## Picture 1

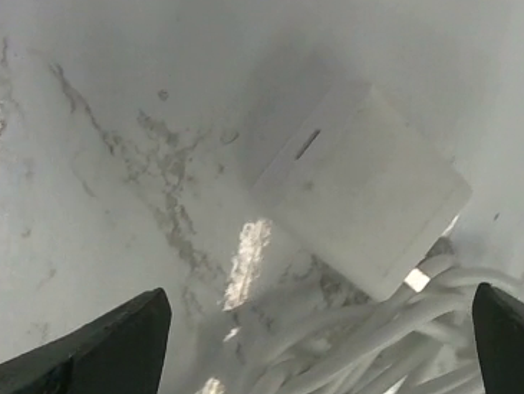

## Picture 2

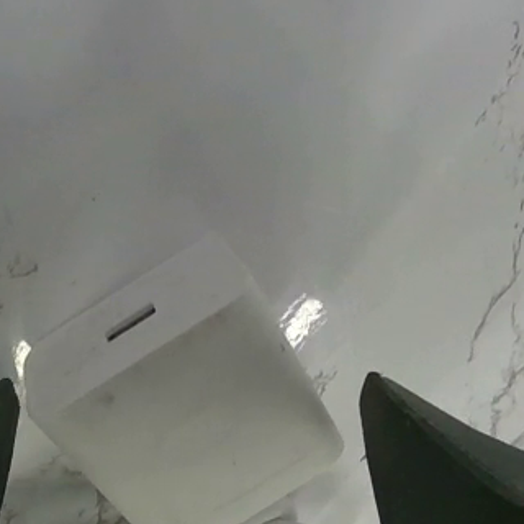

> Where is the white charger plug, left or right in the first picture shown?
Right
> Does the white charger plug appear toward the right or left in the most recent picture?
Left
